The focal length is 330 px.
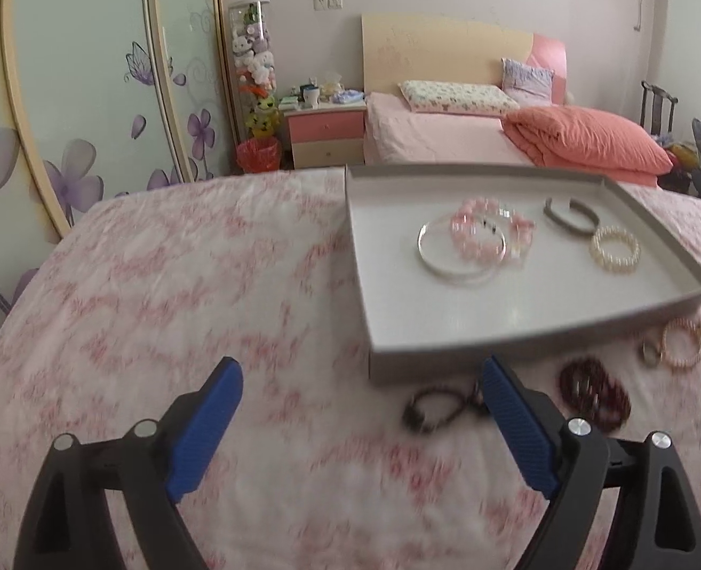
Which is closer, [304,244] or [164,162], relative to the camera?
[304,244]

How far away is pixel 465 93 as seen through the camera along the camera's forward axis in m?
1.55

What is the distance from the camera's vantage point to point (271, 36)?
5.163 feet

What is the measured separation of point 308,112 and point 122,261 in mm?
1676

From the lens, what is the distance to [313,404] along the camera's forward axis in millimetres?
164

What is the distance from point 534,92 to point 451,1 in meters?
0.81

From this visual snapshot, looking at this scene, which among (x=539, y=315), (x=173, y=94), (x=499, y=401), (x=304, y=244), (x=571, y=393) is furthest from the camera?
(x=173, y=94)

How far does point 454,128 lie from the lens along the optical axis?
4.410ft

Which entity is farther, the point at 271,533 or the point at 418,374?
the point at 418,374

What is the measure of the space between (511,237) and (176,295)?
10.72 inches

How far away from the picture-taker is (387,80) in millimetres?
1758

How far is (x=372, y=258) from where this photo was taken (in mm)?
244

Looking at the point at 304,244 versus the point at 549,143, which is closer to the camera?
the point at 304,244

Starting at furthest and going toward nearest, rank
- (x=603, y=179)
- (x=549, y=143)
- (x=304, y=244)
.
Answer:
1. (x=549, y=143)
2. (x=603, y=179)
3. (x=304, y=244)

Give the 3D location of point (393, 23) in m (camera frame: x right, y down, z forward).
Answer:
(0.245, -1.582, 1.512)

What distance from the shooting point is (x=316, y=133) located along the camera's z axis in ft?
5.68

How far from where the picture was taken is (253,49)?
1.47 m

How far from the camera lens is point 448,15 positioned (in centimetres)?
149.4

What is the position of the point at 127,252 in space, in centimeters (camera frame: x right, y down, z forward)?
(-22.4, -3.0, 27.3)

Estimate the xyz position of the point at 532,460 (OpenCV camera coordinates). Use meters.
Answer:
(0.047, 0.046, 0.067)

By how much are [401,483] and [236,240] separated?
22.9 cm

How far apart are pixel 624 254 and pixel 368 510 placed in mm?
311

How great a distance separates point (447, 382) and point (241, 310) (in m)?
0.14
